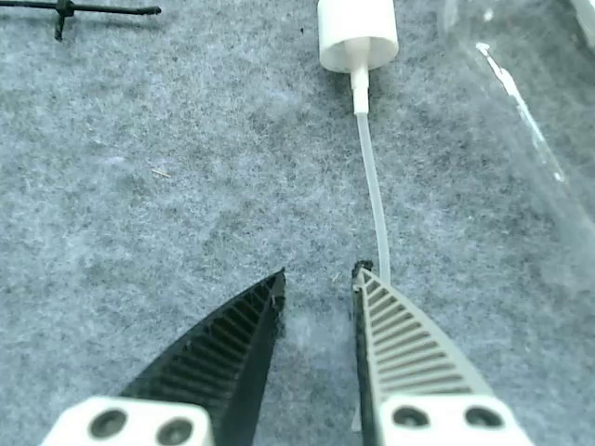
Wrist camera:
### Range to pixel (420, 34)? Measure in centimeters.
13.1 cm.

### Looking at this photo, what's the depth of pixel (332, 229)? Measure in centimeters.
13.1 cm.

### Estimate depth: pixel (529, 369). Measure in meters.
0.123 m.

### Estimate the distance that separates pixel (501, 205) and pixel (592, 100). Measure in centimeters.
4.0 cm.

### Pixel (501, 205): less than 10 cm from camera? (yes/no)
No.

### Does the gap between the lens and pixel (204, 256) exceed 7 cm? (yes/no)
Yes.

